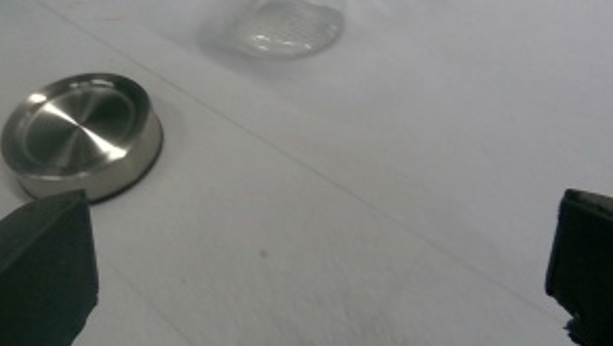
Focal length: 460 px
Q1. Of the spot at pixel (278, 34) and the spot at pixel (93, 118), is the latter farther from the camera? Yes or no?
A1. No.

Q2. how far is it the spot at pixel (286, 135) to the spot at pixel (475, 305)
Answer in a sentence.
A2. That's roughly 11 centimeters.

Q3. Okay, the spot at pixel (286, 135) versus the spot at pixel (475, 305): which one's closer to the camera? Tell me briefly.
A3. The spot at pixel (475, 305), I think.

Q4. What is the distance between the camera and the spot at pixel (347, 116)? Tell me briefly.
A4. Estimated at 24 centimeters.

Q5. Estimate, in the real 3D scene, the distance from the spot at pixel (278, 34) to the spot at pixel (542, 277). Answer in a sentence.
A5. I'd say 19 centimeters.

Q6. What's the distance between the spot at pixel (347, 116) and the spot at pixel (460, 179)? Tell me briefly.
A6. About 6 centimeters.

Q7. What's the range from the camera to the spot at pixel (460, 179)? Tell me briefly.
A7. 21 centimeters or so.

